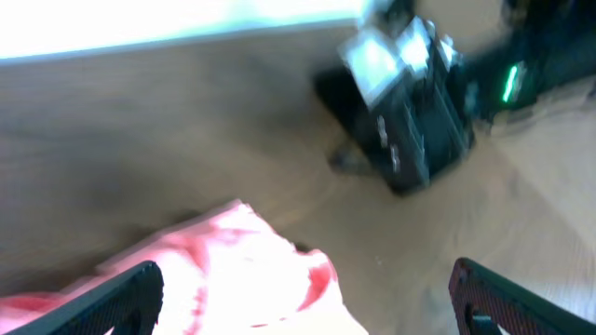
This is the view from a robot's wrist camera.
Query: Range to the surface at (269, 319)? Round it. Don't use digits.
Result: thirty centimetres
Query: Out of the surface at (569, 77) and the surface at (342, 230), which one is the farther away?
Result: the surface at (342, 230)
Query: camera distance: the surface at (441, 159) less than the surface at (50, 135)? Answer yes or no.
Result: yes
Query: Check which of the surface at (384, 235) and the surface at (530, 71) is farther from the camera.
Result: the surface at (384, 235)
